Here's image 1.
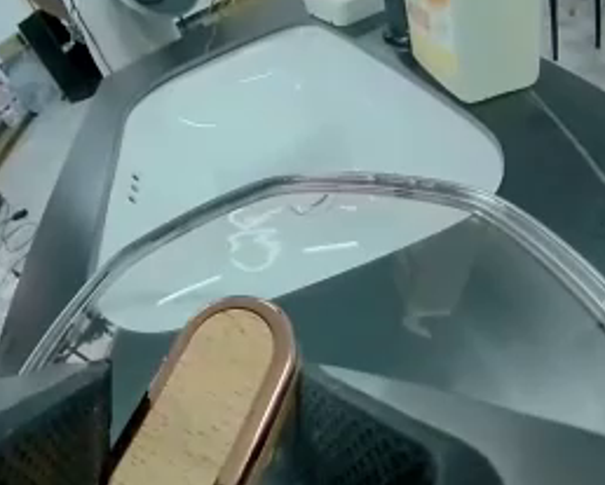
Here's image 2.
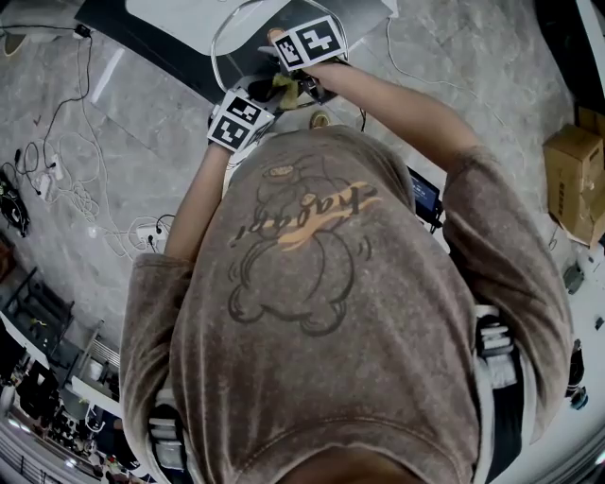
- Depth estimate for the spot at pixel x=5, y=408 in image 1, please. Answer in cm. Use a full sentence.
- The distance from the camera to the spot at pixel x=5, y=408 in image 1 is 4.7 cm.
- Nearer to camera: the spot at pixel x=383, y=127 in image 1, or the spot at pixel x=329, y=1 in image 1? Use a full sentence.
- Between the spot at pixel x=329, y=1 in image 1 and the spot at pixel x=383, y=127 in image 1, the nearer to the camera turns out to be the spot at pixel x=383, y=127 in image 1.
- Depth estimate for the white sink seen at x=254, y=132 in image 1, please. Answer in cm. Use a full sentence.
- From where the picture was taken, the white sink seen at x=254, y=132 in image 1 is about 31.7 cm away.
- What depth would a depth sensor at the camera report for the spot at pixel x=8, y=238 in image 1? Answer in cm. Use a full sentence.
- In camera coordinates, the spot at pixel x=8, y=238 in image 1 has a depth of 180.6 cm.
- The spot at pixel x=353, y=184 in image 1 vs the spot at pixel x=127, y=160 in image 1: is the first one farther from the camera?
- no
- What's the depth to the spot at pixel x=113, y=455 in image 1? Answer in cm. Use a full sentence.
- The z-distance from the camera to the spot at pixel x=113, y=455 in image 1 is 7.9 cm.
